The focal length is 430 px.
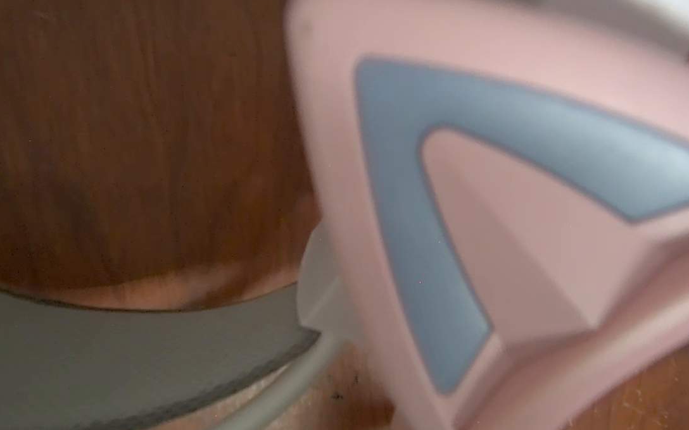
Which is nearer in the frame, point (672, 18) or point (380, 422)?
point (672, 18)

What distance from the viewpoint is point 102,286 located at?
128 mm

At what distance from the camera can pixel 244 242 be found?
0.13 m

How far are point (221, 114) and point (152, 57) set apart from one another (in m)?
0.02

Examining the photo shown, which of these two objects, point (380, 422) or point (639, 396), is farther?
point (639, 396)

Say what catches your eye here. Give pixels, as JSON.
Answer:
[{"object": "cat ear", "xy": [464, 206]}]

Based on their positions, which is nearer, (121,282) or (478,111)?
(478,111)

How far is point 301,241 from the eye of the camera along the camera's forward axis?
0.442ft

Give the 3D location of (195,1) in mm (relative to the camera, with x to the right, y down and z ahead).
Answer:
(-36, -50, 117)

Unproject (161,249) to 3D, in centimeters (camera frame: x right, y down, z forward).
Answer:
(-5.0, 0.9, 12.8)

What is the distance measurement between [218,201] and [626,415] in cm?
19.5

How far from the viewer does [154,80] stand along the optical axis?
0.391 feet

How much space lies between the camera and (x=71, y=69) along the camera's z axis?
11.6 cm

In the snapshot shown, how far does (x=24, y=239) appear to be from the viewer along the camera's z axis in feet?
0.40

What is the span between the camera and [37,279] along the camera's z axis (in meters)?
0.12

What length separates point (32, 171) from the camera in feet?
0.39

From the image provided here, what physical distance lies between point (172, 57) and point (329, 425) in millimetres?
117
